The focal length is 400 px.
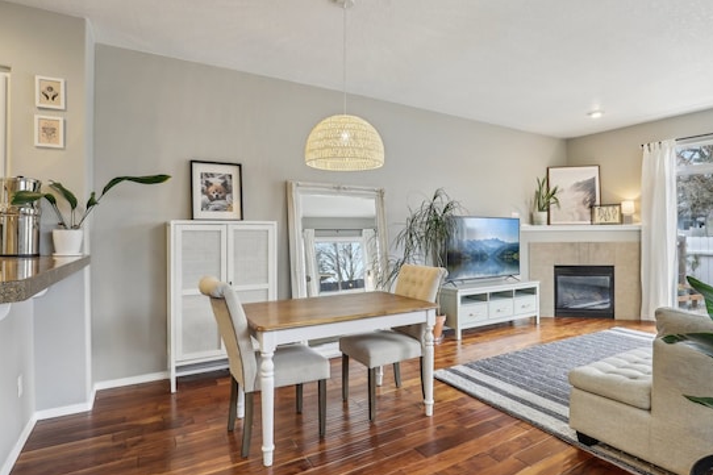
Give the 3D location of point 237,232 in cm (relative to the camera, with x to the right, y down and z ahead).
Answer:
(-100, -5, 341)

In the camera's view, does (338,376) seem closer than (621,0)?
No

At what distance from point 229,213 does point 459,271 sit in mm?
2730

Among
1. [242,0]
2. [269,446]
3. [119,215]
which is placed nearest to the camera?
[269,446]

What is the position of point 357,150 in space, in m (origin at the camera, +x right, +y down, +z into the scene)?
(0.01, -0.54, 2.49)

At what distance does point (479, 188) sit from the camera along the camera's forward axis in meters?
5.34

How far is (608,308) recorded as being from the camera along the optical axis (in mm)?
5405

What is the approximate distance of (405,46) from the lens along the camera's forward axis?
319cm

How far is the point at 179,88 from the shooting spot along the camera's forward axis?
11.5 feet

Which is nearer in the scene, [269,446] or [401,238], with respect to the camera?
[269,446]

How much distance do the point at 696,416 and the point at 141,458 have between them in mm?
2775

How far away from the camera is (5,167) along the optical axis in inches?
104

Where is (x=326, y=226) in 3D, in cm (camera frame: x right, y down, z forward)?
(-30, -11, 411)

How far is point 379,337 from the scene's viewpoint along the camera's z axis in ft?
9.25

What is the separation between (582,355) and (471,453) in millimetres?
2180

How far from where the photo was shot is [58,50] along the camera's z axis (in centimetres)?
276

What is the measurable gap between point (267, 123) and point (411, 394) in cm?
276

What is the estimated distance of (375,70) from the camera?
3.68 metres

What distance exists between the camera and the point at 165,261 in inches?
135

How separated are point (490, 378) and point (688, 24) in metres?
3.02

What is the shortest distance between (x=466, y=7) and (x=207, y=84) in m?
2.30

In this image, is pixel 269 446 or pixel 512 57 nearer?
pixel 269 446

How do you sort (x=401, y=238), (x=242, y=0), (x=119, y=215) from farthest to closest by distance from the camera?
(x=401, y=238)
(x=119, y=215)
(x=242, y=0)
